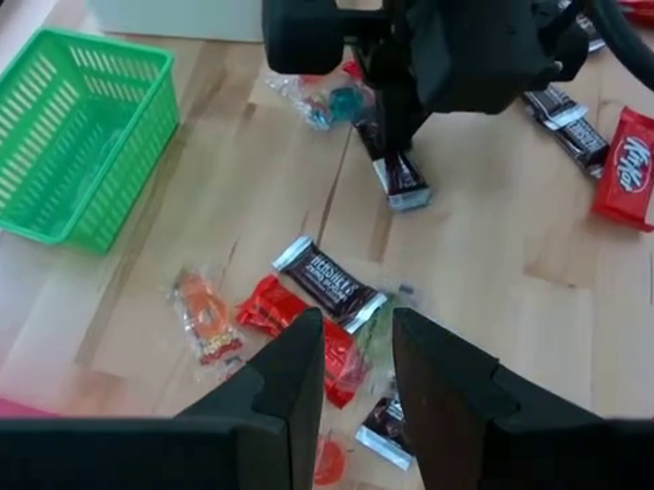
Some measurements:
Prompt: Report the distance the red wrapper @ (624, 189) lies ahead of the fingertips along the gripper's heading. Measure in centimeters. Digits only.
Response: 19

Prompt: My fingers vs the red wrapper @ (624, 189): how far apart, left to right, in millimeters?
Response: 190 to the right

